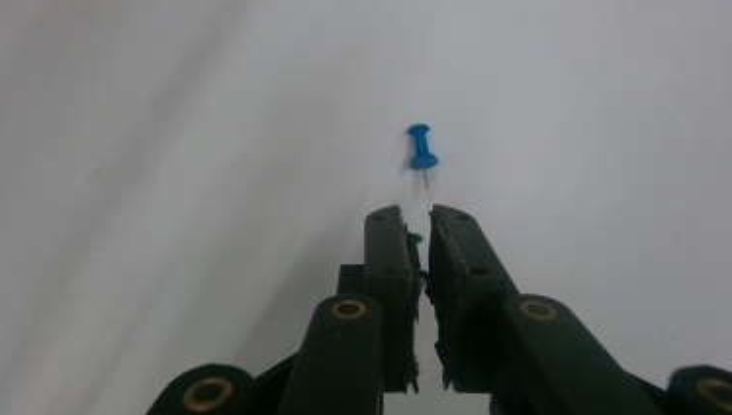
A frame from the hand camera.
- Does the point at (x=384, y=69) lie beyond 40 centimeters of the camera? Yes or no?
- no
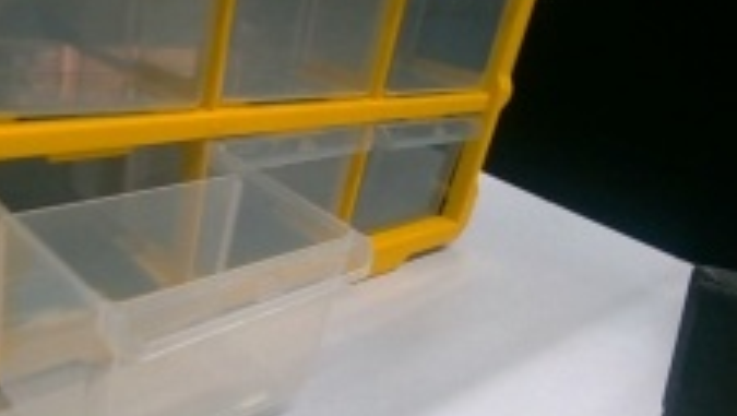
- Does the point at (x=594, y=204) lie beyond 60 centimeters of the camera? Yes or no?
- yes
